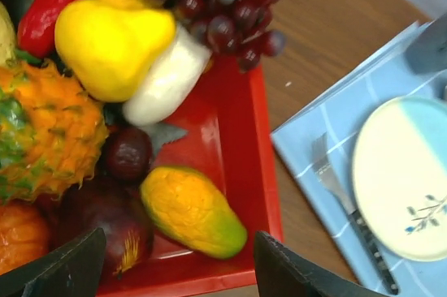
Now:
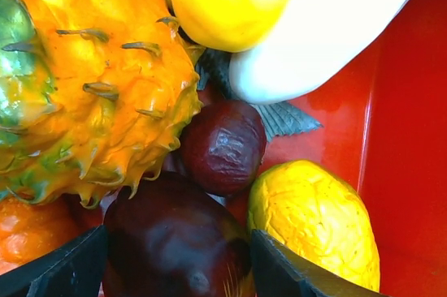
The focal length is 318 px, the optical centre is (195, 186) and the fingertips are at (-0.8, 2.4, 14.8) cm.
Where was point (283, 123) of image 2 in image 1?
[166, 135]
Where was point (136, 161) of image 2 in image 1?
[79, 165]
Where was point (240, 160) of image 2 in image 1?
[136, 158]
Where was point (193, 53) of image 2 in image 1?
[99, 106]
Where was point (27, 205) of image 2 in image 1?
[16, 208]
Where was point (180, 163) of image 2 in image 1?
[104, 167]
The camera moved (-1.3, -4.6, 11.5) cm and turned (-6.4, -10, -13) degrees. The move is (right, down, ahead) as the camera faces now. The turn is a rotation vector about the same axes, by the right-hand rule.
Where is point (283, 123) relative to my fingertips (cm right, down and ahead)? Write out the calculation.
Same point in image 1: (166, 135)
Lens distortion: small
Corrected for the turn = (166, 135) rotated by (6.4, 10, 13) degrees = (238, 99)
Disparity in x = 238 - 283 = -45 px
Pixels from centre = 238 - 195 = 43 px
Depth = (focal length * move right - pixels from centre * move ahead) / disparity = (318 * (-1.3) - 43 * 11.5) / (-45) = (-413.4 - 494.5) / (-45) = -907.9 / (-45) = 20.2 cm
Right of the camera = (x - centre x) * depth / focal length = (283 - 195) * 20.2 / 318 = 5.6 cm
Down from the camera = (y - centre y) * depth / focal length = (123 - 186) * 20.2 / 318 = -4.0 cm
Offset = (right, down, depth) - fingertips = (5.6, -4.0, 20.2) - (-0.8, 2.4, 14.8) = (6.4, -6.4, 5.4) cm
Would closing now pinch that exact spot? no
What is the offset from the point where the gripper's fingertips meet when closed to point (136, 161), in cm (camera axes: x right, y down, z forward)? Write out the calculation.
Same point in image 1: (79, 165)
Lens distortion: small
Corrected for the turn = (79, 165) rotated by (6.4, 10, 13) degrees = (148, 112)
Disparity in y = 112 - 161 = -49 px
Pixels from centre = 112 - 186 = -74 px
Depth = (focal length * move down - pixels from centre * move ahead) / disparity = (318 * (-4.6) - (-74) * 11.5) / (-49) = (-1462.8 - (-851)) / (-49) = -611.8 / (-49) = 12.5 cm
Right of the camera = (x - centre x) * depth / focal length = (136 - 195) * 12.5 / 318 = -2.3 cm
Down from the camera = (y - centre y) * depth / focal length = (161 - 186) * 12.5 / 318 = -1.0 cm
Offset = (right, down, depth) - fingertips = (-2.3, -1.0, 12.5) - (-0.8, 2.4, 14.8) = (-1.5, -3.4, -2.3) cm
Would closing now pinch that exact spot? no
